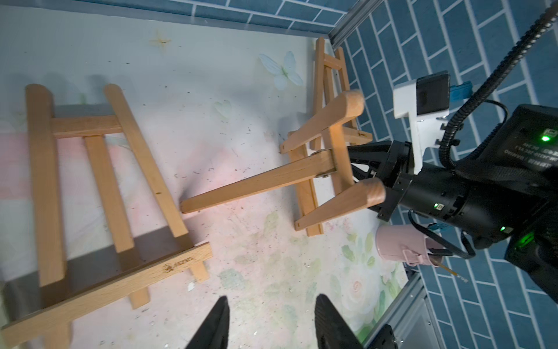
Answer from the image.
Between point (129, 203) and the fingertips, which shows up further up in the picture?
point (129, 203)
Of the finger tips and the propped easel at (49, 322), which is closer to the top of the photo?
the finger tips
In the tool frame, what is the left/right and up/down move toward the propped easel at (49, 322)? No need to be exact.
left 9 in / down 4 in
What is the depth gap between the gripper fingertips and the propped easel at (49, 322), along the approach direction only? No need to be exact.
about 2 in
